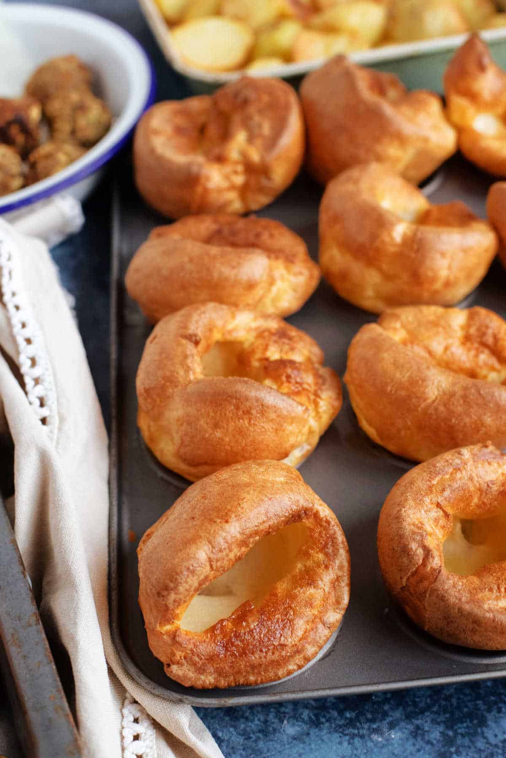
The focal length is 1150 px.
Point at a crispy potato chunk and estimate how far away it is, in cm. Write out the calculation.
Pixel: (214, 43)
Edges: (173, 41), (253, 45)
Size in the image = √((253 - 173)² + (45 - 41)²) = 80 px
Actual size ≈ 4.2 cm
Depth = focal length · actual size / size in the image = 1150 · 4.2 / 80 = 60.4 cm
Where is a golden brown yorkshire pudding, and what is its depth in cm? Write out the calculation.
Pixel: (243, 577)
Edges: (184, 684), (300, 476)
Size in the image = √((300 - 184)² + (684 - 476)²) = 238 px
Actual size ≈ 8.3 cm
Depth = focal length · actual size / size in the image = 1150 · 8.3 / 238 = 40.1 cm
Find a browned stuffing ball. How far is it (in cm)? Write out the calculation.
Pixel: (58, 77)
Edges: (25, 89), (87, 68)
Size in the image = √((87 - 25)² + (89 - 68)²) = 65 px
Actual size ≈ 3.4 cm
Depth = focal length · actual size / size in the image = 1150 · 3.4 / 65 = 60.2 cm
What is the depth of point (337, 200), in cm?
51.1
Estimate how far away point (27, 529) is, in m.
0.428
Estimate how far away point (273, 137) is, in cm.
54.2
